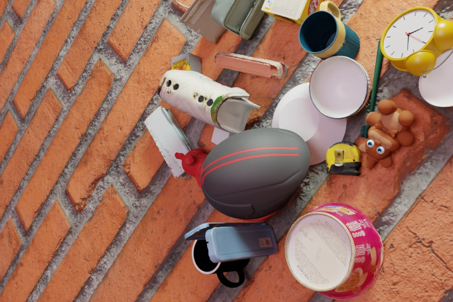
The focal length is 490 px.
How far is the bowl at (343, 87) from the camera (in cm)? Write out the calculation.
Edge pixels: (339, 55), (339, 118)
Real span ≈ 12.0 cm
Apparent span = 118 - 55 = 63 px
Depth = focal length × real span / apparent span = 490 × 12.0 / 63 = 93.3 cm
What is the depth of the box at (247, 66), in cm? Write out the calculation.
Edge pixels: (214, 58), (286, 72)
Real span ≈ 16.8 cm
Apparent span = √((286 - 214)² + (72 - 58)²) = 73 px
Depth = focal length × real span / apparent span = 490 × 16.8 / 73 = 112.8 cm
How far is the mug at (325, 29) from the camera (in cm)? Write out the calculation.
Edge pixels: (298, 39), (359, 39)
Real span ≈ 11.8 cm
Apparent span = 359 - 298 = 61 px
Depth = focal length × real span / apparent span = 490 × 11.8 / 61 = 94.8 cm
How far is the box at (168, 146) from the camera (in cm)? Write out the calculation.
Edge pixels: (151, 113), (184, 173)
Real span ≈ 17.2 cm
Apparent span = √((184 - 151)² + (173 - 113)²) = 68 px
Depth = focal length × real span / apparent span = 490 × 17.2 / 68 = 123.9 cm
